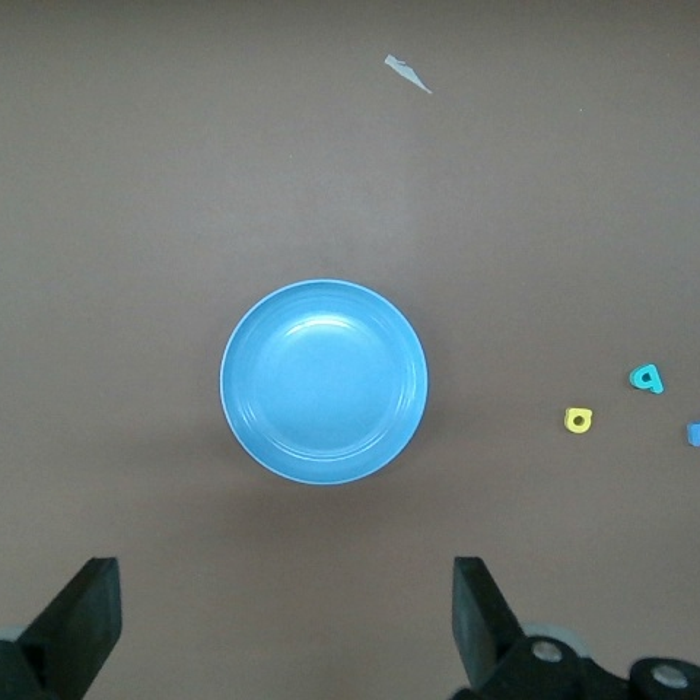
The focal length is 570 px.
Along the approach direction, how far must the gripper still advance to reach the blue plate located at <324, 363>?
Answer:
Along the tool axis, the blue plate located at <324, 363> sits beyond the tool tip by 39.5 cm.
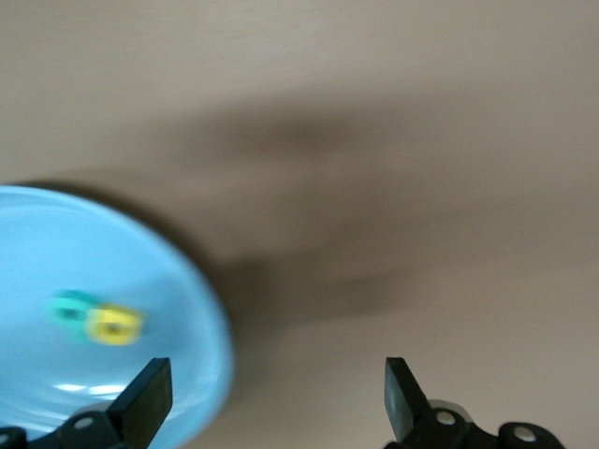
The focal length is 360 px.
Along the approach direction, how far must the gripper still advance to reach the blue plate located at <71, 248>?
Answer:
Along the tool axis, the blue plate located at <71, 248> sits beyond the tool tip by 4.2 cm.
